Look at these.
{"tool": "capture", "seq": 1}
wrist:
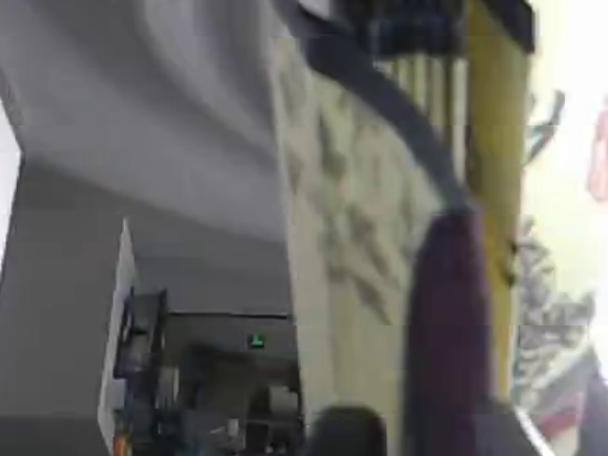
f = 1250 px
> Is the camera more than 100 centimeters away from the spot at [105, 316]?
yes
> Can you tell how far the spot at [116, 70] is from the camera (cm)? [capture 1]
218 centimeters
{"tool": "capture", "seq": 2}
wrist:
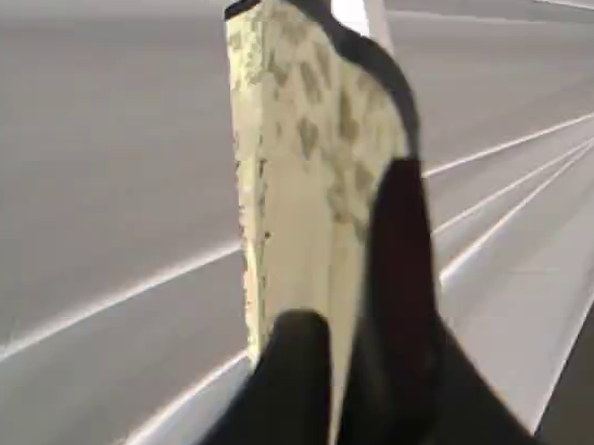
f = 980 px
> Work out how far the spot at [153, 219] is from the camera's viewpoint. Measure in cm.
143 centimeters
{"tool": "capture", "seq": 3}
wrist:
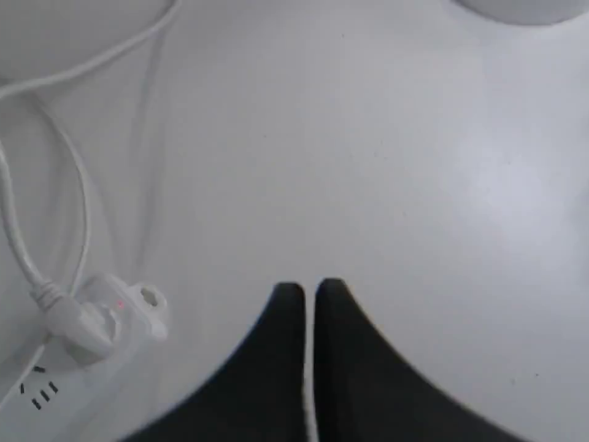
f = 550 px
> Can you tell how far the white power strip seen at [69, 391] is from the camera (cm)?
34 centimeters
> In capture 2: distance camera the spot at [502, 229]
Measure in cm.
157 centimeters
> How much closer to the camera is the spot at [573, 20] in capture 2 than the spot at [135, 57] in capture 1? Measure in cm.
71 centimeters
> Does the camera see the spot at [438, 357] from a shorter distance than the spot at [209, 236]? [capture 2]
yes
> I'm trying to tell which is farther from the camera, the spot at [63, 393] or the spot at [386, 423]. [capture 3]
the spot at [63, 393]
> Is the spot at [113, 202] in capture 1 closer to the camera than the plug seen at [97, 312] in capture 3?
no
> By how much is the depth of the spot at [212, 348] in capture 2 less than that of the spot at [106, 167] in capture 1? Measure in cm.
91 centimeters
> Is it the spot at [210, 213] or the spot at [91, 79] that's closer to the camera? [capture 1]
the spot at [91, 79]
